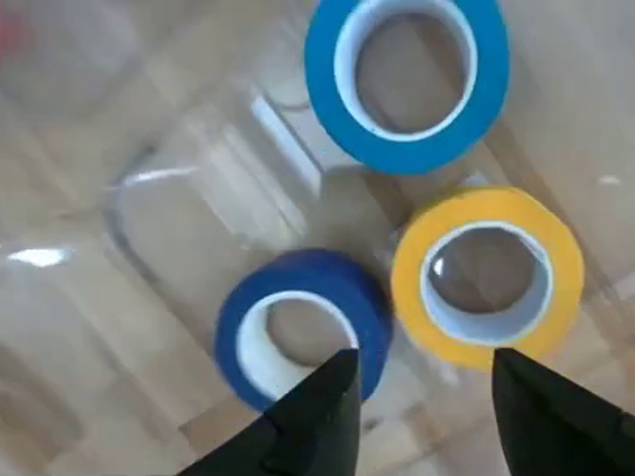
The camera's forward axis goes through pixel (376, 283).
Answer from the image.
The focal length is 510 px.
Determine where the yellow tape lies with respect to the gripper's fingertips, reporting x, y, z in centimeters with camera axes x right, y down, z forward. (1.5, 0.0, 6.3)
vector from the fingertips to the blue tape roll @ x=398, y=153, camera axes (x right, y down, z forward), in centimeters? (-0.6, -5.8, 4.8)
